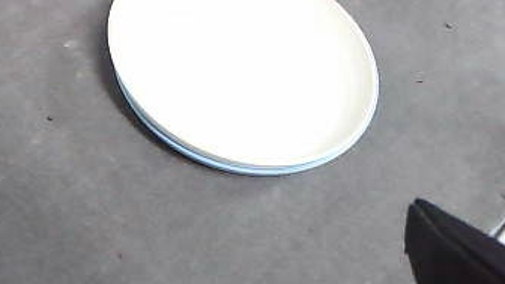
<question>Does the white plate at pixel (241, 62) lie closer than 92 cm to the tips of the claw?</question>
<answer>yes</answer>
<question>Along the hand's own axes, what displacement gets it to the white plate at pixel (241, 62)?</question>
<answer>right: 6.4 cm, down: 11.5 cm, forward: 38.5 cm</answer>
